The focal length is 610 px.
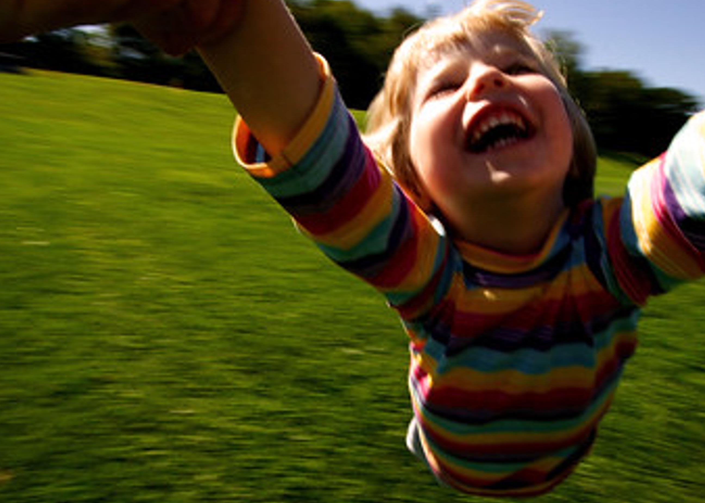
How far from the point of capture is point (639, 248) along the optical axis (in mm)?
1158

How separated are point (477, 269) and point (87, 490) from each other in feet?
5.03

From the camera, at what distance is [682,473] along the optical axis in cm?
233

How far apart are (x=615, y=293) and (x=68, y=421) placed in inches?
86.1

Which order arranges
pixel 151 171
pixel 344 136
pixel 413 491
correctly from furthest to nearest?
pixel 151 171 > pixel 413 491 > pixel 344 136

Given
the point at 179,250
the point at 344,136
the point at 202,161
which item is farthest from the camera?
the point at 202,161

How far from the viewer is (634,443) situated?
2.56 m

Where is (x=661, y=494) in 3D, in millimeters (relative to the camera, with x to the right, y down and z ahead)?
(1167, 918, 2169)

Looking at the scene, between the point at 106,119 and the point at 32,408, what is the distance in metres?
19.2

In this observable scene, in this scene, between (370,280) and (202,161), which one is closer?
(370,280)

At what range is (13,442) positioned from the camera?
2333mm

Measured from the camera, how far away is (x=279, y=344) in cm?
356

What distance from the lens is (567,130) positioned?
1.40 meters

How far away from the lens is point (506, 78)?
1.39 meters

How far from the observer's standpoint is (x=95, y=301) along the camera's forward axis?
415 centimetres

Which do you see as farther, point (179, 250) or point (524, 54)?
point (179, 250)

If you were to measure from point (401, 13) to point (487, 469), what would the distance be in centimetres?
5392

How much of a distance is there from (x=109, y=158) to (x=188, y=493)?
10728 mm

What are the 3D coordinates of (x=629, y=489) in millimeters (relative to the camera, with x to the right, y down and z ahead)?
(1057, 908, 2203)

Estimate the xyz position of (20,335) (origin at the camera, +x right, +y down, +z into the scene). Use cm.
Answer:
(-177, 46, 343)

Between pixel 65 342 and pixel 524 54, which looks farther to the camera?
pixel 65 342

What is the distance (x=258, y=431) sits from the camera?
2502 mm

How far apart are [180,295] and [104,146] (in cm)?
1029
